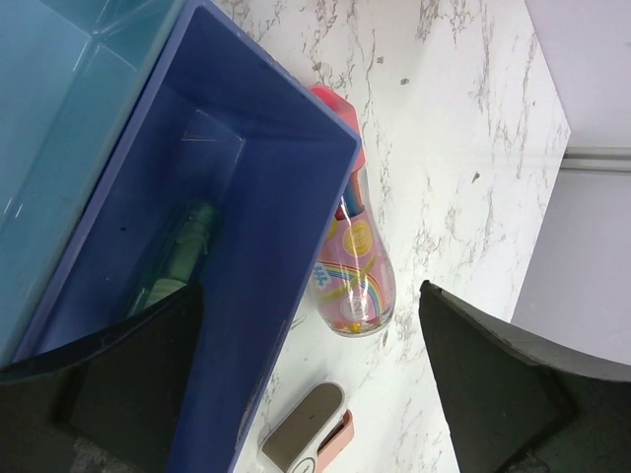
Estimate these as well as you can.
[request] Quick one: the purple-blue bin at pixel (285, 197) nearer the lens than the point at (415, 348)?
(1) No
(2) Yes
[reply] 2
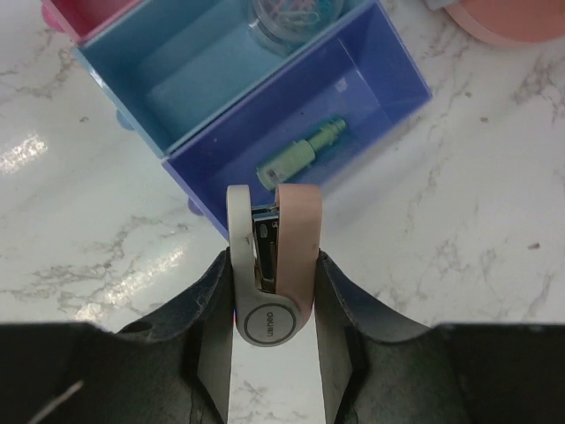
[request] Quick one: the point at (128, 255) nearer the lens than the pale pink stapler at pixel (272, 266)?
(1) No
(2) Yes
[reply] 1
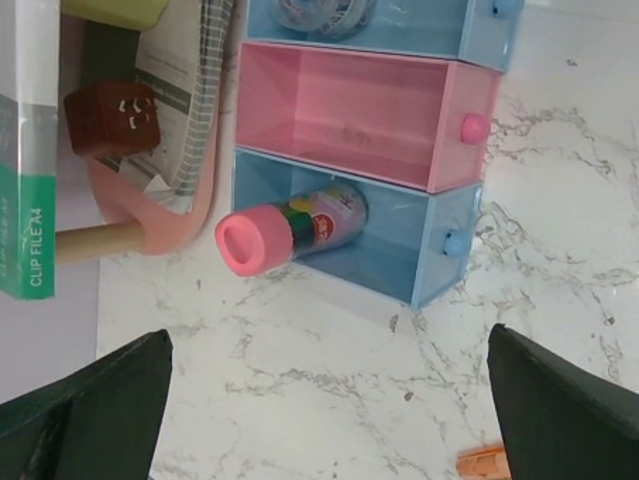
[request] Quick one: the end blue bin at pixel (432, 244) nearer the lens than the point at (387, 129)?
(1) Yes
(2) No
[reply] 1
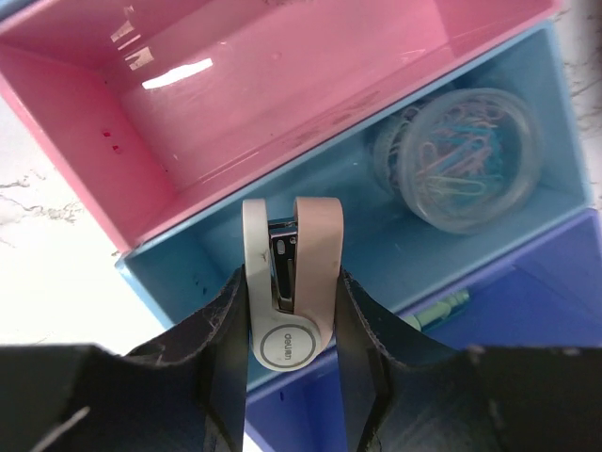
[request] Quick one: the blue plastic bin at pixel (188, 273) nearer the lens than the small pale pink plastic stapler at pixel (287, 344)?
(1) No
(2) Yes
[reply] 1
